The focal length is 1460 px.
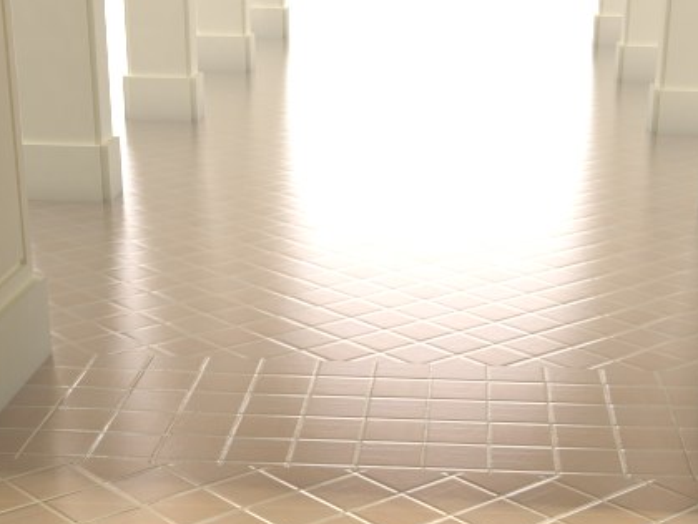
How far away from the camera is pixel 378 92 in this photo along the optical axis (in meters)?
17.4

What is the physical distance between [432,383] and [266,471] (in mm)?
1421

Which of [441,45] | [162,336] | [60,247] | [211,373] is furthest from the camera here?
[441,45]

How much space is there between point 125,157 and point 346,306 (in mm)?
5079

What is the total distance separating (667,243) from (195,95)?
633 cm

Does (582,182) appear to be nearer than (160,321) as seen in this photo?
No

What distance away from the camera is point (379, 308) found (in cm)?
878

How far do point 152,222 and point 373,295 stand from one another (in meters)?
2.49

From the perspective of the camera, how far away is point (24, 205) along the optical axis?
7.62m

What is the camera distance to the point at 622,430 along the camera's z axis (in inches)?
269

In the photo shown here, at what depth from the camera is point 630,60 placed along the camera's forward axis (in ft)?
60.8

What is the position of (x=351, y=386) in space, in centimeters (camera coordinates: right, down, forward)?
(1, 63, 741)

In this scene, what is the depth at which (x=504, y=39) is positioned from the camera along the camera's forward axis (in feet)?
75.4

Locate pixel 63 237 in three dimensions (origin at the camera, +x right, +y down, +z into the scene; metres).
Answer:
(-1.99, -0.16, 10.44)

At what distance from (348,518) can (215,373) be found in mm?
1940

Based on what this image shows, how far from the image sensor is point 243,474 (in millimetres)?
6287

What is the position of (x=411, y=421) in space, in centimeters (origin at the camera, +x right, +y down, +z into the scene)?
(30, 76, 693)

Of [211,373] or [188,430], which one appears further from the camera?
[211,373]

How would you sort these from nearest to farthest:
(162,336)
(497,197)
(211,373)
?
(211,373) < (162,336) < (497,197)

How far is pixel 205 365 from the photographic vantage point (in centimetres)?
773

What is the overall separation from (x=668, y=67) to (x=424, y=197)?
413cm

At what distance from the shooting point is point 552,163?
13.3m

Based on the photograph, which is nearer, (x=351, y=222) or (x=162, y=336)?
(x=162, y=336)
